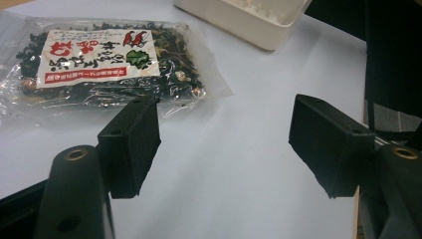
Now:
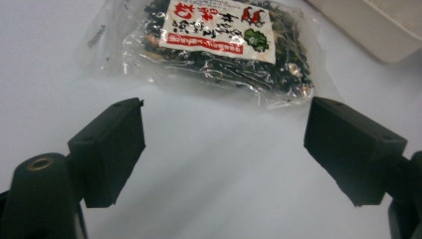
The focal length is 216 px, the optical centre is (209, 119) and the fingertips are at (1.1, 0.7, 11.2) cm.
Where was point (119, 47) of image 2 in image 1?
out of view
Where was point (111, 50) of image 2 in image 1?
out of view
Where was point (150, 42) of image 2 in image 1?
[26, 86]
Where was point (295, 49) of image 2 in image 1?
[179, 58]
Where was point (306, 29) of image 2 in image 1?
[192, 39]
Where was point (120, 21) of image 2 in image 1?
out of view
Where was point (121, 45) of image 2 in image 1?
out of view
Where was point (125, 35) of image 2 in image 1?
out of view
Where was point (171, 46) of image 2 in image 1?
[50, 85]
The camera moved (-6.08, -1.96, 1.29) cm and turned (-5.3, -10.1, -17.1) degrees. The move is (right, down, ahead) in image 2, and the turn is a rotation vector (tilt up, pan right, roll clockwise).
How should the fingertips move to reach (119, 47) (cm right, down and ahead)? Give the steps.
Same point in image 1: out of view, so can't triangulate
Depth by eye ≈ 20.7 cm
Right of the camera = (x - centre x) · depth / focal length = (119 - 209) · 20.7 / 216 = -8.6 cm
Down from the camera = (y - centre y) · depth / focal length = (47 - 119) · 20.7 / 216 = -6.9 cm
Offset = (right, down, depth) - fingertips = (-8.6, -6.9, 20.7) - (1.1, 0.7, 11.2) = (-9.7, -7.6, 9.5) cm
Between the fingers? no
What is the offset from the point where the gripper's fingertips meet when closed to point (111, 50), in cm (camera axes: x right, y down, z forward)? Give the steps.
Same point in image 1: out of view, so can't triangulate
Depth by eye ≈ 20.7 cm
Right of the camera = (x - centre x) · depth / focal length = (111 - 209) · 20.7 / 216 = -9.4 cm
Down from the camera = (y - centre y) · depth / focal length = (50 - 119) · 20.7 / 216 = -6.6 cm
Offset = (right, down, depth) - fingertips = (-9.4, -6.6, 20.7) - (1.1, 0.7, 11.2) = (-10.5, -7.3, 9.5) cm
Between the fingers? no
